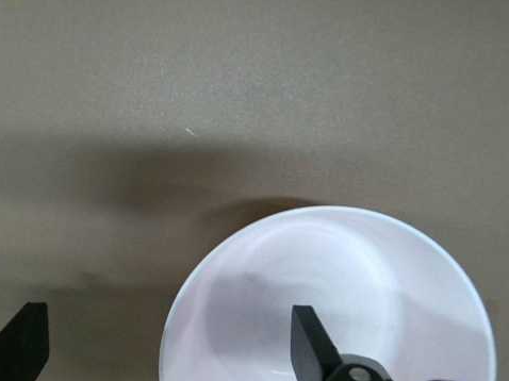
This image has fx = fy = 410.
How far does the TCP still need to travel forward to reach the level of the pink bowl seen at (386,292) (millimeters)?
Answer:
22mm
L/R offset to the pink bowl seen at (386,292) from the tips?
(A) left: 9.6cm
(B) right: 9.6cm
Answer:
B
